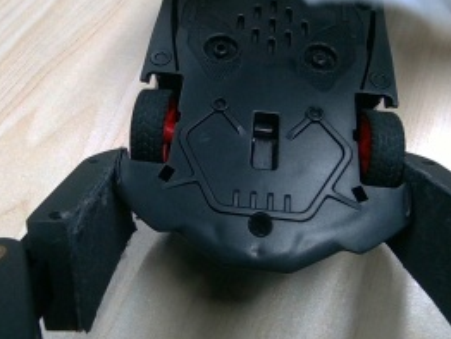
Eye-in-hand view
Prompt: The black toy car located at (260, 171): how wide?
Response: ~2.3 in

Prompt: How far does the camera sit from the black toy car located at (260, 171)?
Response: ~3.0 in

